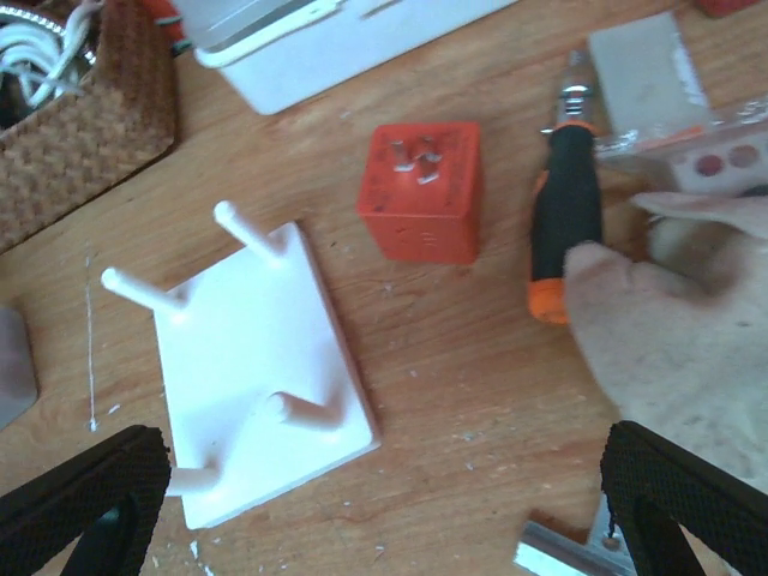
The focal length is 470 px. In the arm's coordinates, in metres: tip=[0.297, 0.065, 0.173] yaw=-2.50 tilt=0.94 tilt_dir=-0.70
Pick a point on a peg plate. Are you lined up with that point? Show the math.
Peg plate: pixel (258, 360)
Where the gripper would land, going straight down: (484, 479)
Offset right in the picture ≈ -0.128 m
Offset up in the picture ≈ 0.069 m
Picture right, in the arm's axes = (cos(yaw), sin(yaw)) = (cos(-2.50), sin(-2.50)) = (-0.801, -0.598)
Picture up, in the arm's axes = (-sin(yaw), cos(yaw)) = (0.598, -0.801)
Move = offset right · picture right + offset up · picture up = -0.128 · (-0.801, -0.598) + 0.069 · (0.598, -0.801) = (0.144, 0.021) m
New position = tip + move = (0.297, 0.065) + (0.144, 0.021) = (0.441, 0.086) m
Distance to move = √(0.144² + 0.021²) = 0.146 m
Lined up (within 0.02 m)? 0.146 ≥ 0.02, so no
